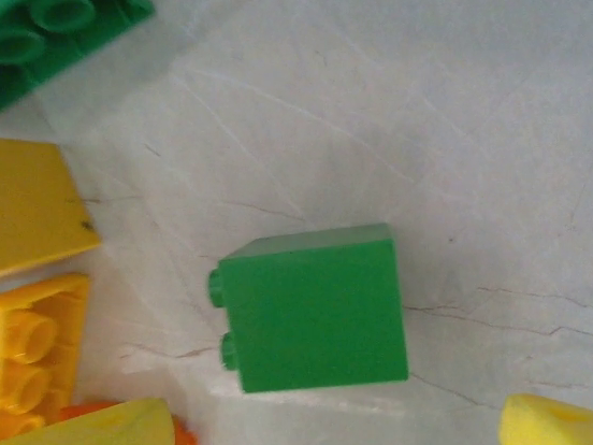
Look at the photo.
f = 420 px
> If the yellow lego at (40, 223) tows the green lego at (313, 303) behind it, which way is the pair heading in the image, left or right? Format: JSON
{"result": "left"}
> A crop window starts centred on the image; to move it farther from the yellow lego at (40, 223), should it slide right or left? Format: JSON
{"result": "right"}
